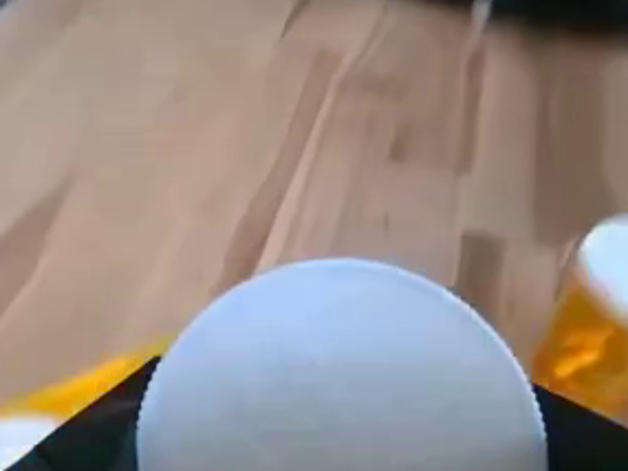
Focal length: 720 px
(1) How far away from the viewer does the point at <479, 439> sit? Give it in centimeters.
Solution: 7.9
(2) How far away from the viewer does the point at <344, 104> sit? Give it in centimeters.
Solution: 41.6
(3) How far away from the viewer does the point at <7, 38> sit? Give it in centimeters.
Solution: 43.8
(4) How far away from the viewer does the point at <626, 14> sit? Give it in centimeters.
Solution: 48.2
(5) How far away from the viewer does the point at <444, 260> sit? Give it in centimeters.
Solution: 33.5
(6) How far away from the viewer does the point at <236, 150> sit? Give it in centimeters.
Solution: 37.9
